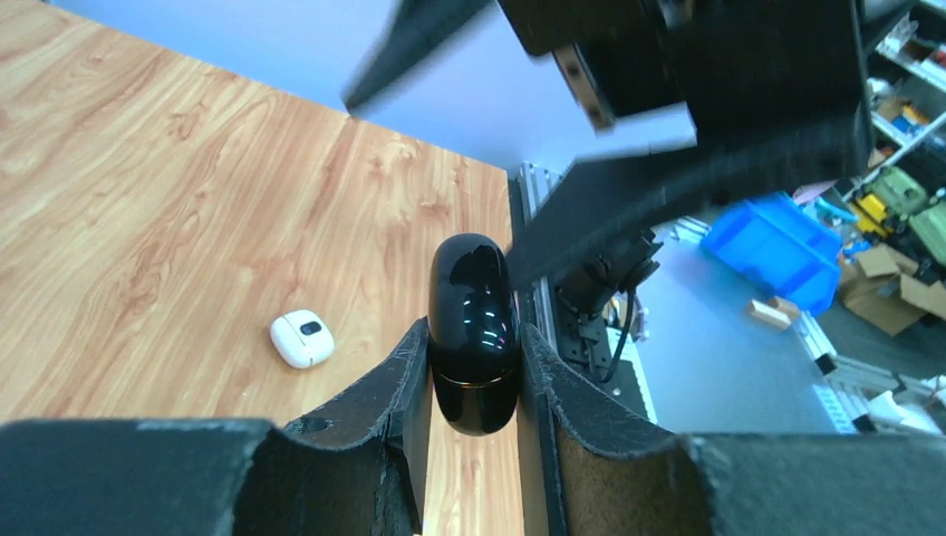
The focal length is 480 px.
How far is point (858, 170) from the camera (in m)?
0.140
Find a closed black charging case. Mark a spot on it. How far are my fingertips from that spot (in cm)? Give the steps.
Where the fingertips would meet: pixel (477, 329), depth ≈ 14.9 cm
Closed black charging case: pixel (473, 302), depth ≈ 11.9 cm
Ahead = object depth - fingertip depth = 11.9 - 14.9 = -3.0 cm
Right of the fingertips ≈ -0.1 cm
Down from the fingertips ≈ -1.0 cm
Total distance = sqrt(ahead^2 + right^2 + down^2) = sqrt((-3.0)^2 + (-0.1)^2 + (-1.0)^2) = 3.2 cm
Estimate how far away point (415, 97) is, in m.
0.750
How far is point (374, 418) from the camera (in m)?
0.079
